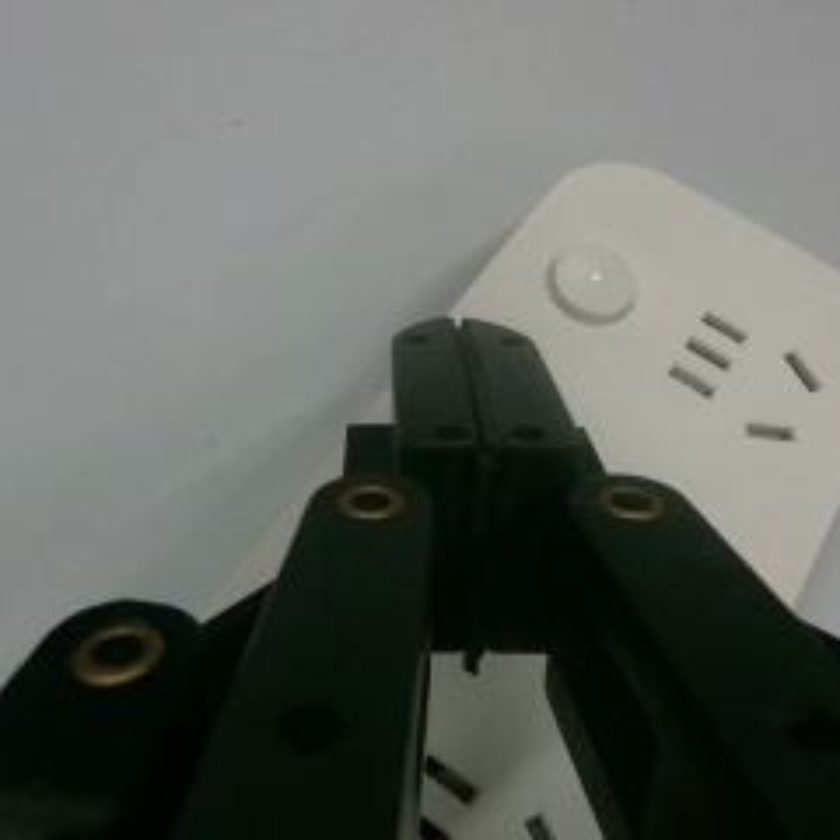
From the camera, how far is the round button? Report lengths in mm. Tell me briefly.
Approximately 128 mm.
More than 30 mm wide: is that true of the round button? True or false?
False
